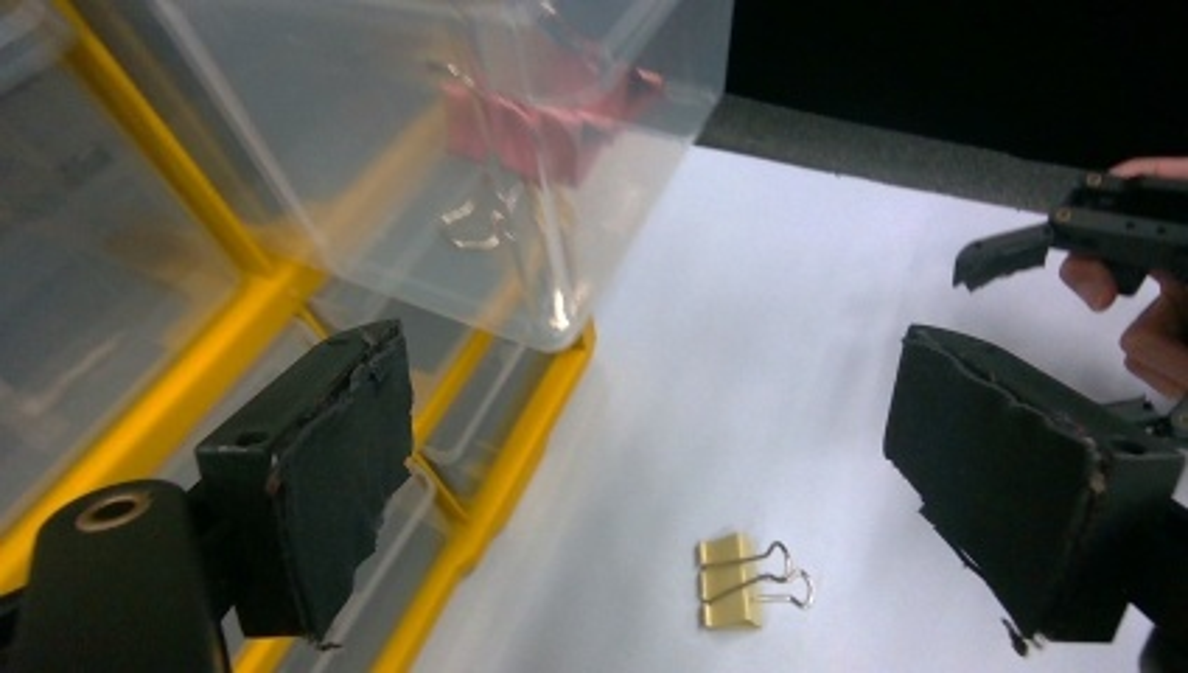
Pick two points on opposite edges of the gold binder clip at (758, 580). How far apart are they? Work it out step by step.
True size ≈ 5.5 cm
Opposite edges: (701, 580), (808, 580)
Size in pixels = 808 − 701 = 107 px
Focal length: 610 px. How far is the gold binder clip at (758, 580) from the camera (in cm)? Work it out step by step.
Distance from the camera = focal length × true size ÷ size in pixels = 610 × 5.5 ÷ 107 = 31.4 cm
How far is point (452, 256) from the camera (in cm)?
12.7
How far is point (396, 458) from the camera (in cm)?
9.1
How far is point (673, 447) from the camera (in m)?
0.36
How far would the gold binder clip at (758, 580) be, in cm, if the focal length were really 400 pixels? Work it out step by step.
Distance from the camera = focal length × true size ÷ size in pixels = 400 × 5.5 ÷ 107 = 20.6 cm
